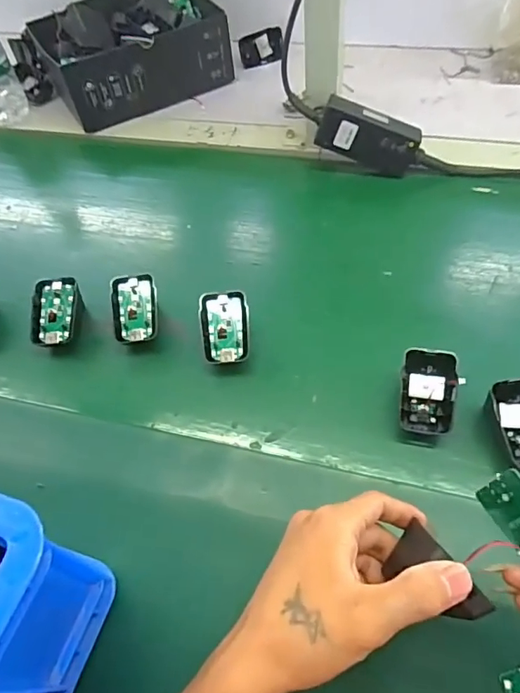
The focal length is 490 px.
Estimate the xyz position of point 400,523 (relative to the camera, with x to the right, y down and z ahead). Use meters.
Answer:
(0.088, 0.111, 0.306)

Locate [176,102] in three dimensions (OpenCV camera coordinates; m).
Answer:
(-0.123, -0.359, 0.735)

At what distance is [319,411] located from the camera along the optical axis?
1.419 feet

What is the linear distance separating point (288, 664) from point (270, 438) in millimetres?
201

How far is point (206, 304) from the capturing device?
1.533 feet

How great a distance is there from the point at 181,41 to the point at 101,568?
667mm

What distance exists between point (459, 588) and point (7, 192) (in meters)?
0.66

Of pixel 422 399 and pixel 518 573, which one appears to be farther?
pixel 422 399

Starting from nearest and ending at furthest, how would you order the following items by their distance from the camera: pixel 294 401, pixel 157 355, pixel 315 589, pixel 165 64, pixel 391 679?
pixel 315 589 < pixel 391 679 < pixel 294 401 < pixel 157 355 < pixel 165 64

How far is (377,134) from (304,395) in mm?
322

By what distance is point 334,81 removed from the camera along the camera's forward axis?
55.9 cm

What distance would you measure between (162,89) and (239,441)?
0.54 metres

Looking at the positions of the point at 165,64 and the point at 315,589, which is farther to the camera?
the point at 165,64

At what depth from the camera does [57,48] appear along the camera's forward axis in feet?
2.23

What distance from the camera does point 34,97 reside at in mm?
771

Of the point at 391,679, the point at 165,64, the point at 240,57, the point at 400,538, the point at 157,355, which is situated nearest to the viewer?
the point at 400,538

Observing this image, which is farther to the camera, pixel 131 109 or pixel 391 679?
pixel 131 109

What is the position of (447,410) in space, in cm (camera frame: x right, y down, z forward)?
(15.4, 5.3, 40.3)

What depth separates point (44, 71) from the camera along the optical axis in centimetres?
78.1

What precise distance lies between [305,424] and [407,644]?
0.594 feet

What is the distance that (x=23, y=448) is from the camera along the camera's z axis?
0.43 m

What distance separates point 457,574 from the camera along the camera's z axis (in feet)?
0.77

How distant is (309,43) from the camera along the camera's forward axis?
539 millimetres
